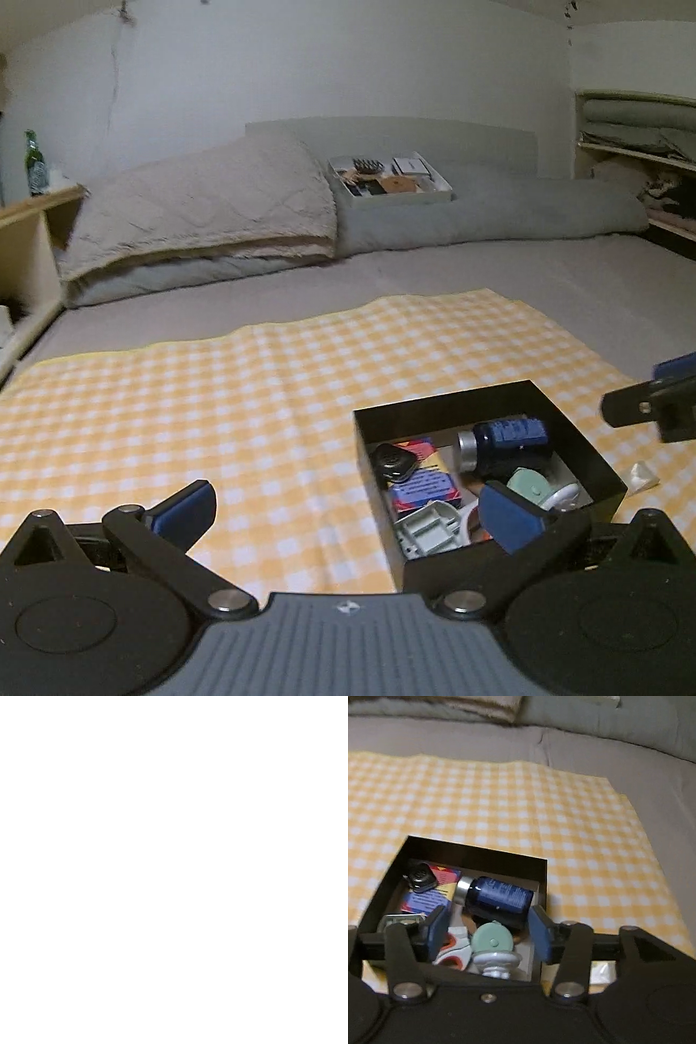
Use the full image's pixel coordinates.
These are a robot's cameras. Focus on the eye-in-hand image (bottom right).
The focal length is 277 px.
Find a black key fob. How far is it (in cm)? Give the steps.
Location: (420, 876)
Edges: (408, 883), (431, 870)
Size in the image = sqrt((431 - 408)^2 + (883 - 870)^2) = 26 px
Actual size ≈ 3.7 cm
Depth = focal length * actual size / size in the image = 277 * 3.7 / 26 = 39.4 cm
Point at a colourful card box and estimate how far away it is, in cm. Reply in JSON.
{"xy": [426, 900], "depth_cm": 35.3}
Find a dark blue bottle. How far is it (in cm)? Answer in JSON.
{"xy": [496, 893], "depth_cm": 32.3}
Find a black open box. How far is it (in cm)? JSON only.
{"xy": [477, 849], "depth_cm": 37.1}
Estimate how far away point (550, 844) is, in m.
0.484
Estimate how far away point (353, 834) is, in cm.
46.4
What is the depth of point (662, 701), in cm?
93.8
